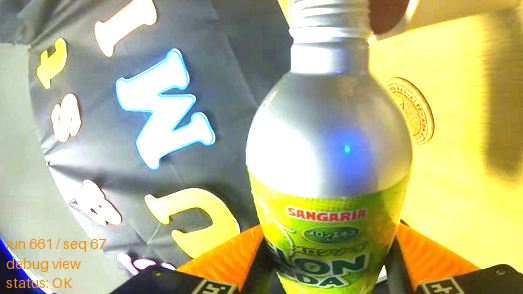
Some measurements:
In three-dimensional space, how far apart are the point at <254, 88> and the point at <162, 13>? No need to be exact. 45 centimeters.
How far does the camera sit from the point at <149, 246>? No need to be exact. 91 centimeters.
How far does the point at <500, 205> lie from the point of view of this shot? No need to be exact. 16 centimeters.
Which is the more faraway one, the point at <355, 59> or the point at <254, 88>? The point at <254, 88>.
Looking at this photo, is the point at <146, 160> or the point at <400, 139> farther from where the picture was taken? The point at <146, 160>.
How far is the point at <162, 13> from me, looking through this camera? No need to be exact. 68 centimeters.
